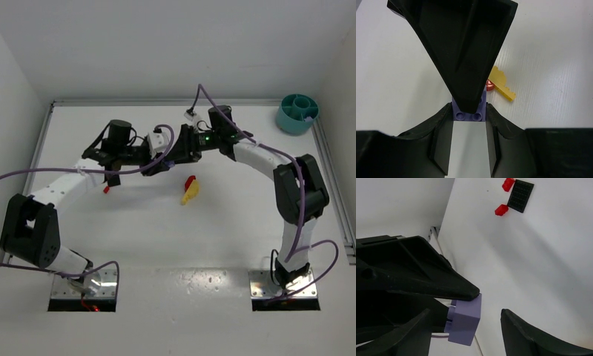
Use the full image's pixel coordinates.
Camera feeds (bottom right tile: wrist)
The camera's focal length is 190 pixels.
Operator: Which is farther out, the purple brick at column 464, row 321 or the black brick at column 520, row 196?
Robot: the black brick
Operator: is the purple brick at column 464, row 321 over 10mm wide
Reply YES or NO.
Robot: YES
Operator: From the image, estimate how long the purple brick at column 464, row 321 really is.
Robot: 34mm
